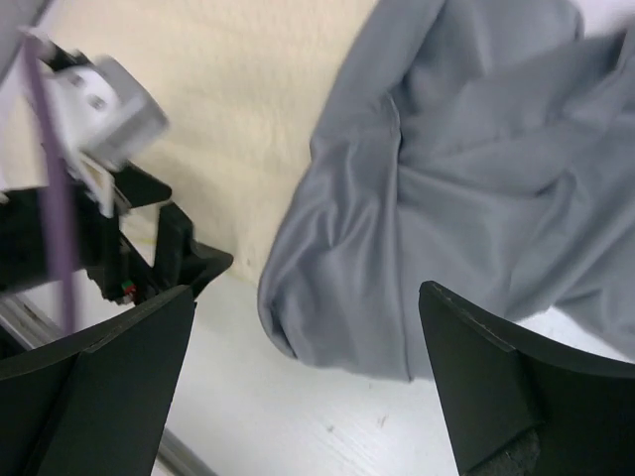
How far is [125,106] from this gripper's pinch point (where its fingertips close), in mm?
126

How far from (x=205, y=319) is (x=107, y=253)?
0.700 ft

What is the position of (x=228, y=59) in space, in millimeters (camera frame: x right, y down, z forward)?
(-107, -219, 468)

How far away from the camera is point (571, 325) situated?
350 millimetres

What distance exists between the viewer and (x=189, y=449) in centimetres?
41.6

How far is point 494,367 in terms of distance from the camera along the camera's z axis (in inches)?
3.34

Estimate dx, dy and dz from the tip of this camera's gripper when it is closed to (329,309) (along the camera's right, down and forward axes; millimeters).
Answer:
(17, 47, 231)

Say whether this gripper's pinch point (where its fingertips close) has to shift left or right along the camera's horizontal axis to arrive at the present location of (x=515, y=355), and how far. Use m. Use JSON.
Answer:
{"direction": "right", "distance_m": 0.045}

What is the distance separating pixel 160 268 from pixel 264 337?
0.654 ft

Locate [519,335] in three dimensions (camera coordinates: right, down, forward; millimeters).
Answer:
(47, 22, 90)

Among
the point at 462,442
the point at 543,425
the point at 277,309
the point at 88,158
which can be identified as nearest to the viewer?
the point at 543,425

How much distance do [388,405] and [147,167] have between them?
385mm

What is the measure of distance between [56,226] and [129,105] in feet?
0.27

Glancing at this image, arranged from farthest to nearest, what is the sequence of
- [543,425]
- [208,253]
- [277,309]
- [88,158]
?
1. [277,309]
2. [208,253]
3. [88,158]
4. [543,425]

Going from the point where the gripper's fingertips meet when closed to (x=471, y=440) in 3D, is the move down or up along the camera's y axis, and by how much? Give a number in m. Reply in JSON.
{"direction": "down", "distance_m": 0.032}

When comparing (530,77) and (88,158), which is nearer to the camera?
(88,158)

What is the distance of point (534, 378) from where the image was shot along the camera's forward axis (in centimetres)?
6.9

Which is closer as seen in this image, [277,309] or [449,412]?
[449,412]

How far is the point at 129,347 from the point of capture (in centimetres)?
9.9

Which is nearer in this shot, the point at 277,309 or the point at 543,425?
the point at 543,425

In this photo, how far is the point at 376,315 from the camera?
377 mm

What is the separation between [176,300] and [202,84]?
16.22 inches

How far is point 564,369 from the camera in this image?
0.07 metres

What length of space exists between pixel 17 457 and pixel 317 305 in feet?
1.05

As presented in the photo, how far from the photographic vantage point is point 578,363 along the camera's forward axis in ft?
0.23

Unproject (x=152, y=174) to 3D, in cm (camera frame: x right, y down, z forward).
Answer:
(-20.0, -8.2, 47.1)

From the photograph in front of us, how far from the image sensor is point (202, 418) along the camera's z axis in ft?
1.37
